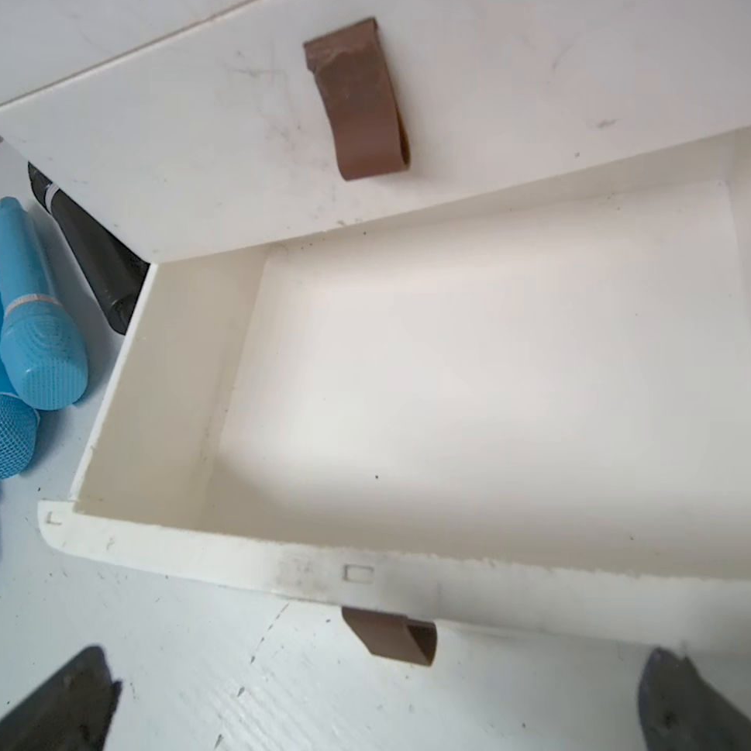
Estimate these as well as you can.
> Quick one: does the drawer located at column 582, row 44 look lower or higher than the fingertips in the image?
Higher.
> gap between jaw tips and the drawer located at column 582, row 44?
About 14.7 centimeters.
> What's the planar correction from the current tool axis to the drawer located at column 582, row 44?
Right by 5.4 centimeters, then up by 10.0 centimeters.
